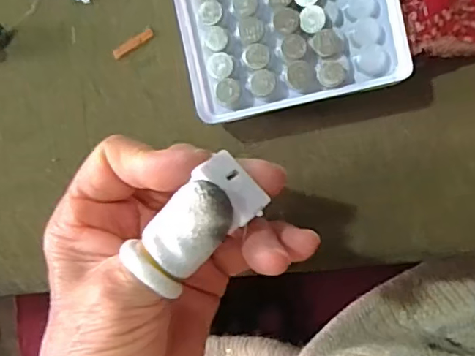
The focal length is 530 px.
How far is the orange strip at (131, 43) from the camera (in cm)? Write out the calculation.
Edges: (113, 56), (153, 31)
Real size ~ 2.4 cm
Apparent size = sqrt((153 - 113)**2 + (56 - 31)**2) = 47 px
Depth = focal length * real size / apparent size = 530 * 2.4 / 47 = 27.1 cm
